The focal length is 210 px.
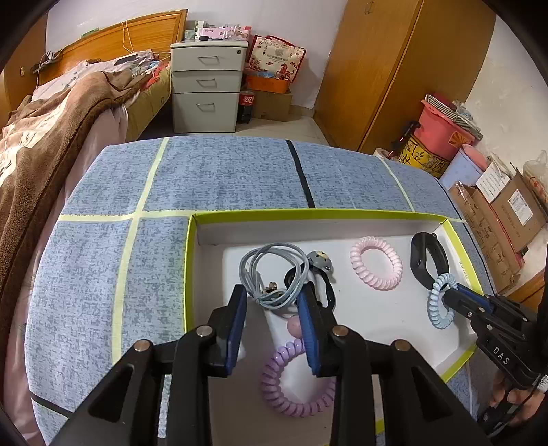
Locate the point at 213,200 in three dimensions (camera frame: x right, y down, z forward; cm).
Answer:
(-5.0, -3.1, 17.6)

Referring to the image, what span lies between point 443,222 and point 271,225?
21.8cm

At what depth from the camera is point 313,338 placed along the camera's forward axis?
0.075 metres

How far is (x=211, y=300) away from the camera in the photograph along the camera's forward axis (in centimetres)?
12.7

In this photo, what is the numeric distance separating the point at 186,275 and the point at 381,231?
171 millimetres

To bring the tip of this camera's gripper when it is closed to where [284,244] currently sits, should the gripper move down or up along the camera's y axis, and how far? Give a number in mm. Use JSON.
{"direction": "up", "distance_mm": 29}

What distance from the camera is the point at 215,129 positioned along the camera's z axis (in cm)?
112.6

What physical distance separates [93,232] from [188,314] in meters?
0.124

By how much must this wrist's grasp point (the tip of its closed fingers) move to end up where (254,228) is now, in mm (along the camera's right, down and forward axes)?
(-11, -40, 16)

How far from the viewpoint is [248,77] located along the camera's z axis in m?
1.053

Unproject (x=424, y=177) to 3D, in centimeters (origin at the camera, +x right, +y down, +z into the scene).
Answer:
(28.1, -10.8, 30.0)

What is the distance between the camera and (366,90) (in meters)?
0.785

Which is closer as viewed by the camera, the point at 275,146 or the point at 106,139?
the point at 275,146

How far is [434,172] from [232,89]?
1153 millimetres

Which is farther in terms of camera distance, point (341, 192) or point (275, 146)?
point (275, 146)

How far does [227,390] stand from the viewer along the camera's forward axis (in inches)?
3.80

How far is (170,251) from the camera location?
0.463 feet

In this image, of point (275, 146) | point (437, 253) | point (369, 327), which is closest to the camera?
point (369, 327)

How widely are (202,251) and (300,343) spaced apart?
90mm

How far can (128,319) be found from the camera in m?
0.107

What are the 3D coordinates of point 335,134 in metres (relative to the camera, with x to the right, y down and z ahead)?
(0.410, -0.648, 1.183)

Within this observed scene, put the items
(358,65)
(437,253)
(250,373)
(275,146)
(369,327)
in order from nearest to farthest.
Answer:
1. (250,373)
2. (369,327)
3. (437,253)
4. (275,146)
5. (358,65)

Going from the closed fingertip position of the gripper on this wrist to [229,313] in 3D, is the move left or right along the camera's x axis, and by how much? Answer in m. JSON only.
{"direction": "left", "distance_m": 0.018}

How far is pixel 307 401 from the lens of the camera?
99mm

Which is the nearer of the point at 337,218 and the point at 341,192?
the point at 337,218

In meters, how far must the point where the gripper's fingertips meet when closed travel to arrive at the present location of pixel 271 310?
0.014

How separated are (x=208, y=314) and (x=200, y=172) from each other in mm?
135
